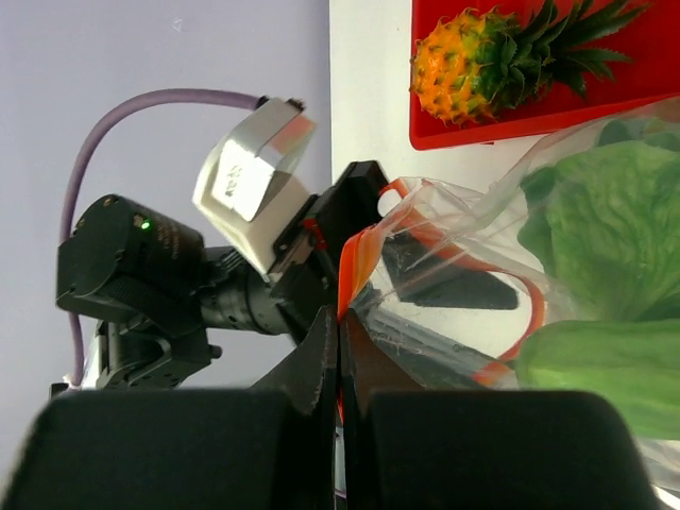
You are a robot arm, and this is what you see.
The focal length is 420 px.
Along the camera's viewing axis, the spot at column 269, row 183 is 177mm out.
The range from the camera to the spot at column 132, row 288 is 212mm.
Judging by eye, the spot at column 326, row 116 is 867mm from the camera.
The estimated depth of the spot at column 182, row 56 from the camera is 742mm.
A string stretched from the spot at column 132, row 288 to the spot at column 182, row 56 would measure 677mm.
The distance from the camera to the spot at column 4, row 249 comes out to 674mm.
